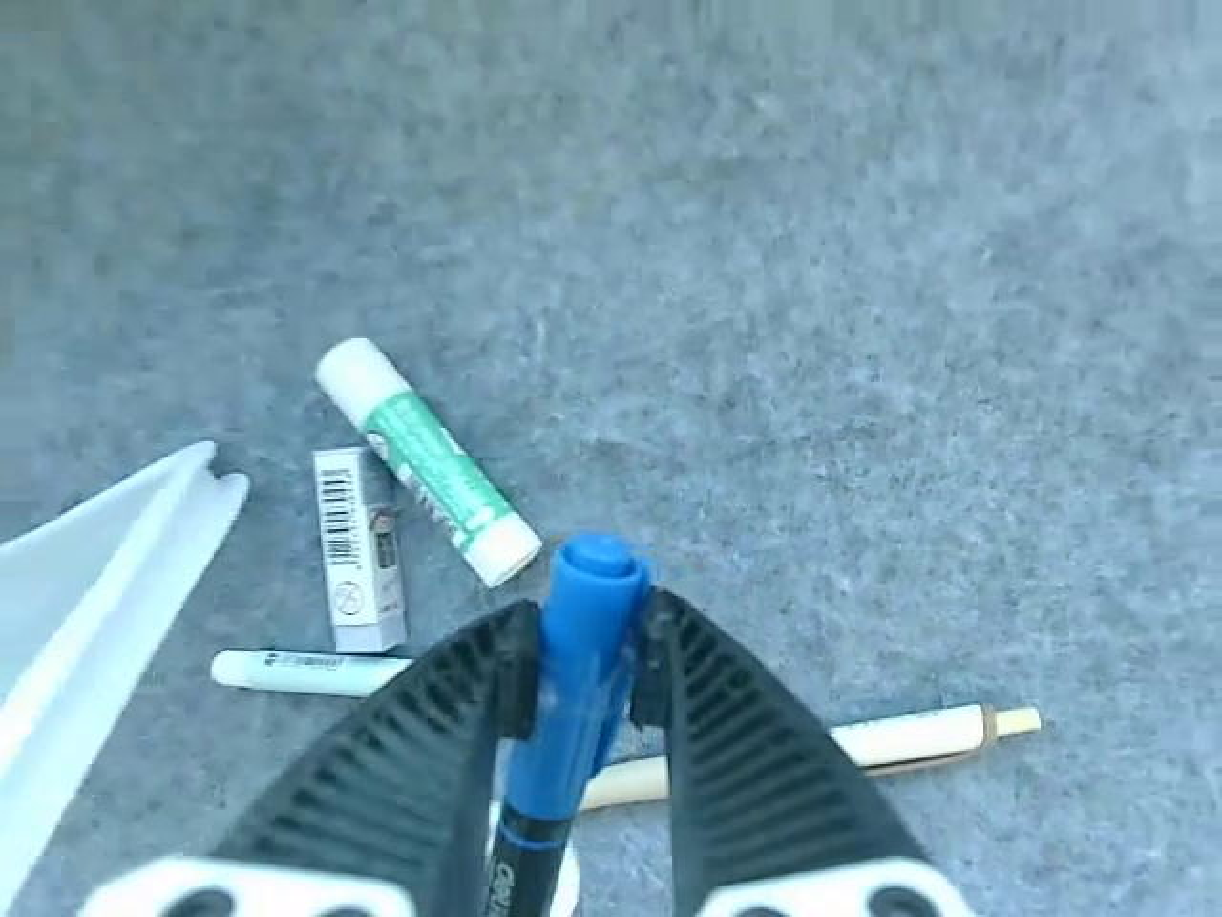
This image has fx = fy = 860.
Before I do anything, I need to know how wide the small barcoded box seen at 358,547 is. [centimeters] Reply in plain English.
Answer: Edge to edge, the small barcoded box seen at 358,547 spans 2.1 cm.
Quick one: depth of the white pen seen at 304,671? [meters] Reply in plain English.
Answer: From where the picture was taken, the white pen seen at 304,671 is about 0.268 m away.
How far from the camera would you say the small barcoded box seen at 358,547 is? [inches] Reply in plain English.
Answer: The small barcoded box seen at 358,547 is at a depth of 9.9 in.
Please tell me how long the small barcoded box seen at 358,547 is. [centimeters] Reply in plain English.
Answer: The length of the small barcoded box seen at 358,547 is about 6.0 cm.
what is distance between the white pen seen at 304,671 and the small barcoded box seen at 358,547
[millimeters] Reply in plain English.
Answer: A string stretched from the white pen seen at 304,671 to the small barcoded box seen at 358,547 would measure 48 mm.
